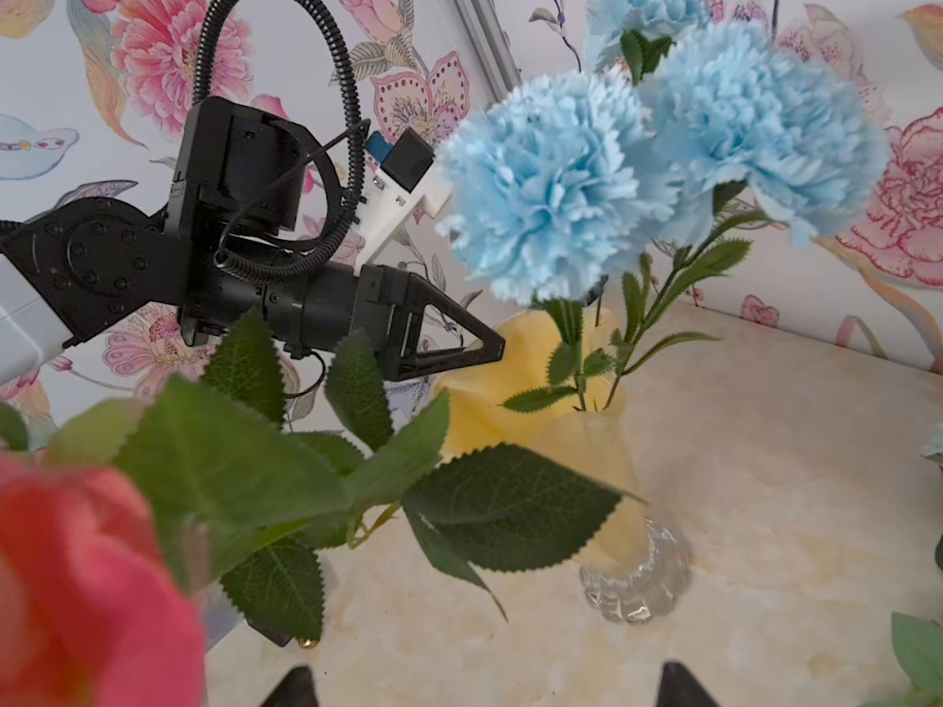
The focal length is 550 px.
need width of the blue carnation located at 548,165
Reply in plain English.
The width across the blue carnation located at 548,165 works out to 7.3 cm.
